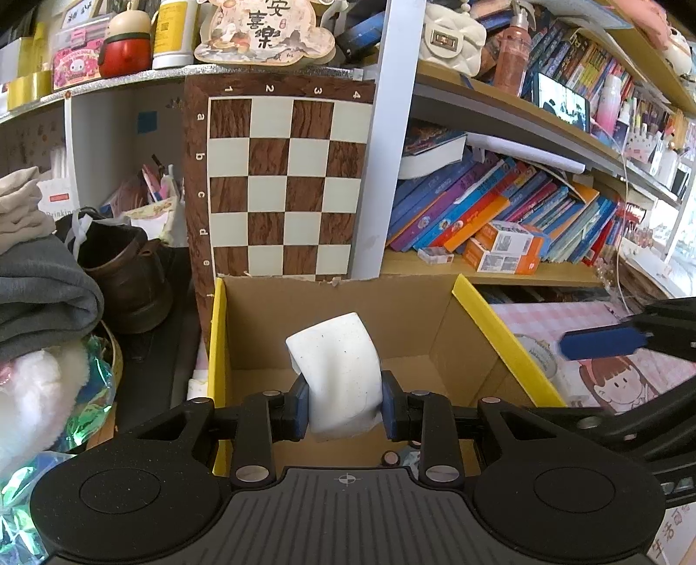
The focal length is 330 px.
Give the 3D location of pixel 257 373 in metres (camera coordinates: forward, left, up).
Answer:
(0.321, 0.094, -0.075)

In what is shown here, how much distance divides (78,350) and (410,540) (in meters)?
0.277

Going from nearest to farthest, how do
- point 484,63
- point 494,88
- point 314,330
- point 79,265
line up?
point 314,330
point 79,265
point 494,88
point 484,63

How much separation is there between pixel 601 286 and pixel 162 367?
844mm

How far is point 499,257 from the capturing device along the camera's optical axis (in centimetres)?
49.6

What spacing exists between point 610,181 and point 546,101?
0.412m

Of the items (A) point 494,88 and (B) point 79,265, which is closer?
(B) point 79,265

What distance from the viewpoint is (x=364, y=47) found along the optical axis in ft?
1.020

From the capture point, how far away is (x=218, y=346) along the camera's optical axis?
201 mm

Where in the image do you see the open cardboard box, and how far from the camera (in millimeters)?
(440,313), 344 millimeters

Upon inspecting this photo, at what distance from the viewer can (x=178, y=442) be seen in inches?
2.63

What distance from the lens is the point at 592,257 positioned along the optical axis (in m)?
0.643

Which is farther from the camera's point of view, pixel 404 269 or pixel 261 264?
pixel 404 269

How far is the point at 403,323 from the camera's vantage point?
1.111 ft

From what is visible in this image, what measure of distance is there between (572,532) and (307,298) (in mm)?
266

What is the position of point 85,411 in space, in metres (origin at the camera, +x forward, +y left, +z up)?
(0.189, 0.215, -0.091)

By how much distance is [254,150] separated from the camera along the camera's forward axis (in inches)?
8.58

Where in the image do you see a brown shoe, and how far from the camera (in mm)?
(126, 273), 235 mm

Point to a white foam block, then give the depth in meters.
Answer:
(339, 373), 0.140 meters

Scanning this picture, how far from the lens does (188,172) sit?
21.4 centimetres

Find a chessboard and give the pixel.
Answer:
(283, 183)
